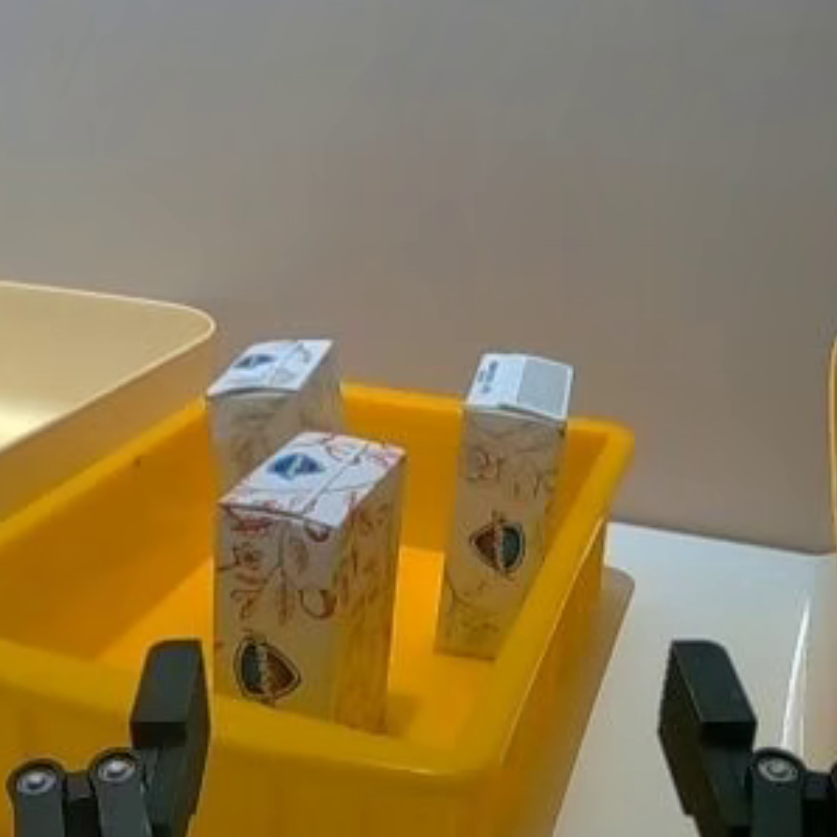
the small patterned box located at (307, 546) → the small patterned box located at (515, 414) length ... 11.0cm
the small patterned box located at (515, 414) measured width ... 3.2cm
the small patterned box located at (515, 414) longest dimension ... 11.0cm
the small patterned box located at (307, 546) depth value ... 28.8cm
